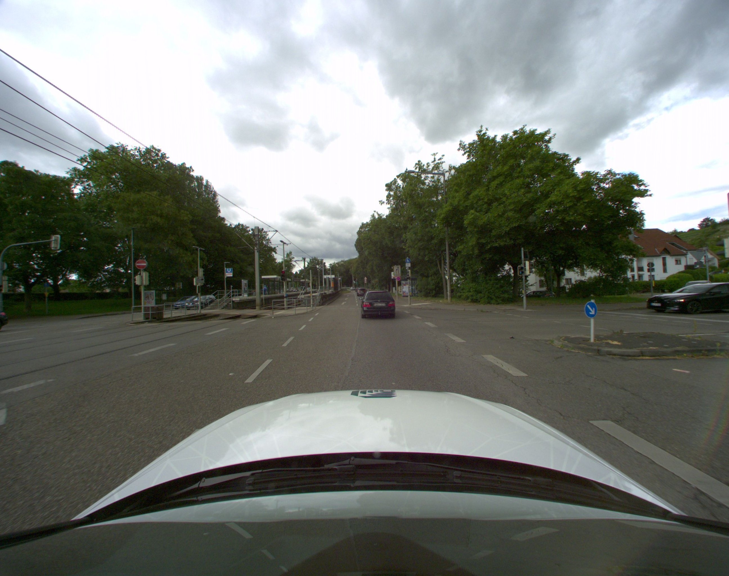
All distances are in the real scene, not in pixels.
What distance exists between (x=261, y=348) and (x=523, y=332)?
8209mm

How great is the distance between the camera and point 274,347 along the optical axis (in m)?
7.16

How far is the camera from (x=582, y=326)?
391 inches

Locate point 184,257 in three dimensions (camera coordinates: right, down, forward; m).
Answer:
(-25.70, -4.00, 37.87)

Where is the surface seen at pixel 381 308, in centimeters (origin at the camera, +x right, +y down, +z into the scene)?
(58, 106, 1311)

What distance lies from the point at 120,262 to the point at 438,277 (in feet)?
132

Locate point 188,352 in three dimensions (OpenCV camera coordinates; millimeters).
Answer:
(-4502, 1615, 6792)

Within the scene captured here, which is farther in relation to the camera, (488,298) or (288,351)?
(488,298)

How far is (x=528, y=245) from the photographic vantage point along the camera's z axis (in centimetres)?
1841

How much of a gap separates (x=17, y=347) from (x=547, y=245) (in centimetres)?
2515

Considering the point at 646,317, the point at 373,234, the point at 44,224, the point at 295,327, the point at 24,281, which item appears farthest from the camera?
the point at 373,234

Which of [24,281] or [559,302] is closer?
[559,302]

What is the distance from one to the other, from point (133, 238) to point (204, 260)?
875cm

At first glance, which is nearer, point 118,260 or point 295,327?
point 295,327

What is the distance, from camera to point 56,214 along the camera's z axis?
27995mm

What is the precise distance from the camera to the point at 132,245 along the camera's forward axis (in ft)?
112

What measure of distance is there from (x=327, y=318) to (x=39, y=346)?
9832mm

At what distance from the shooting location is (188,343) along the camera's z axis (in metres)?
8.02

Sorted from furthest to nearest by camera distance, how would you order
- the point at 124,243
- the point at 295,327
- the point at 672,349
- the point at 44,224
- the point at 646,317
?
the point at 124,243
the point at 44,224
the point at 646,317
the point at 295,327
the point at 672,349

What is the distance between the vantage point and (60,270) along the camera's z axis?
2823 centimetres

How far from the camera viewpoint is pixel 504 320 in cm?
1219

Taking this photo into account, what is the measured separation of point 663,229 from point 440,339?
7288 centimetres

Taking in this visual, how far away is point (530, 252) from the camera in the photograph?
19160mm
